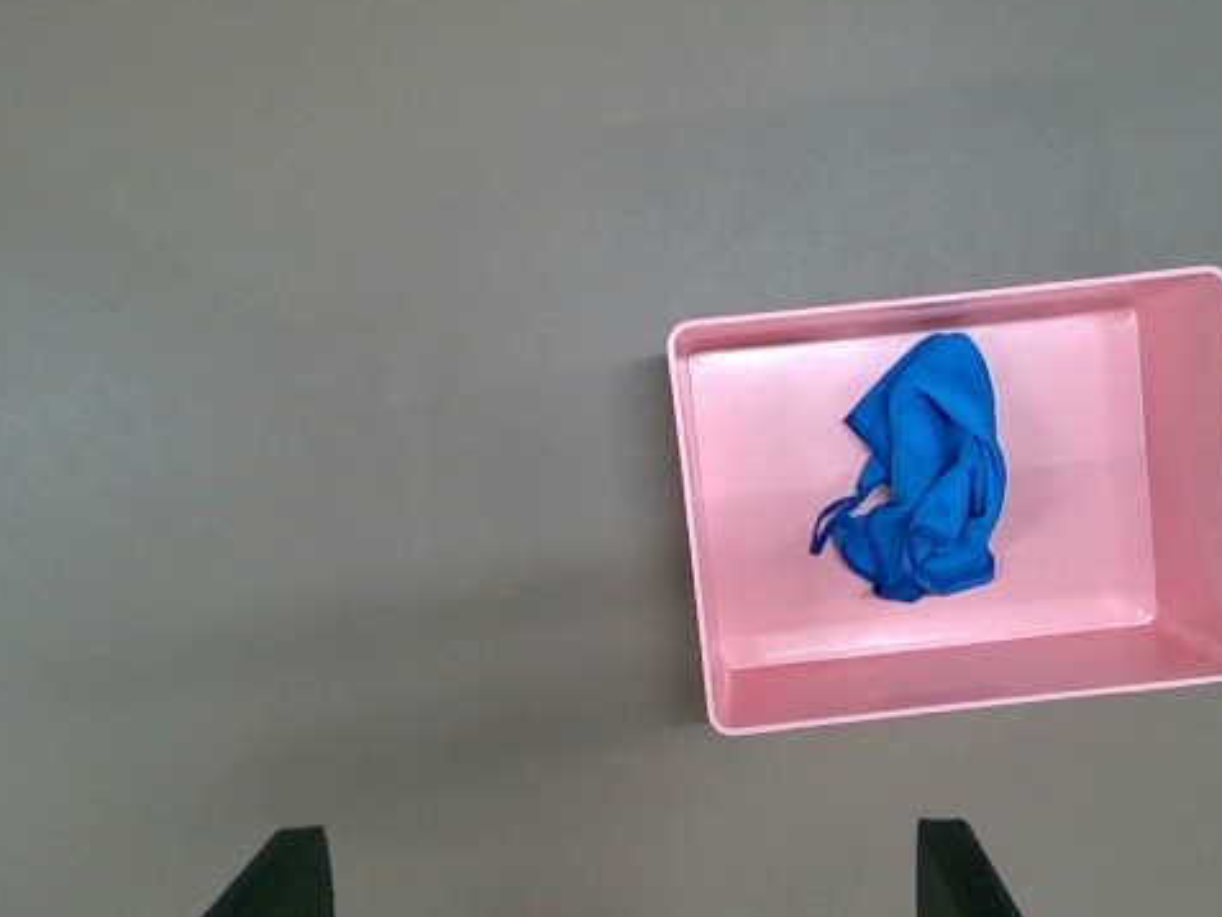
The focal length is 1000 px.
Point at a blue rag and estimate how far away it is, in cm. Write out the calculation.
Location: (926, 423)
Edge pixels: (898, 600), (931, 336)
Size in pixels = √((931 - 898)² + (600 - 336)²) = 266 px
True size ≈ 17.2 cm
Depth = focal length · true size / size in pixels = 1000 · 17.2 / 266 = 64.7 cm
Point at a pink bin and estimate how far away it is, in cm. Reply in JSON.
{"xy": [1120, 592], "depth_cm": 66.8}
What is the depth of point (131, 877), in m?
0.691
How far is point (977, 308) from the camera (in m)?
0.638
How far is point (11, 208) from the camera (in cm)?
64.6
